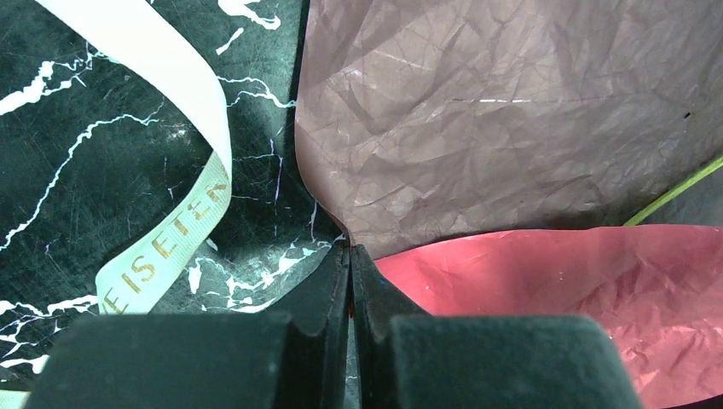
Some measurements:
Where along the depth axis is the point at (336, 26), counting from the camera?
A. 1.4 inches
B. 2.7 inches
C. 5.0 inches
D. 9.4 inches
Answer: C
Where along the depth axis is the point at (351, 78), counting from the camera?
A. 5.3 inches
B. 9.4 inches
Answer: A
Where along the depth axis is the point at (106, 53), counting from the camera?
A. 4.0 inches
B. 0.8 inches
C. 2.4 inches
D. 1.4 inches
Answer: A
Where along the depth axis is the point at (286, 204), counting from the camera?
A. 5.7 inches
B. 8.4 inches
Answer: A
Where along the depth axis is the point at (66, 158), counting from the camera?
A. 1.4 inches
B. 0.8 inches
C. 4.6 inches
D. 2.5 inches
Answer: C
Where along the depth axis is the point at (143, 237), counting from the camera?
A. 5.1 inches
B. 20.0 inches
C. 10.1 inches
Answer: A
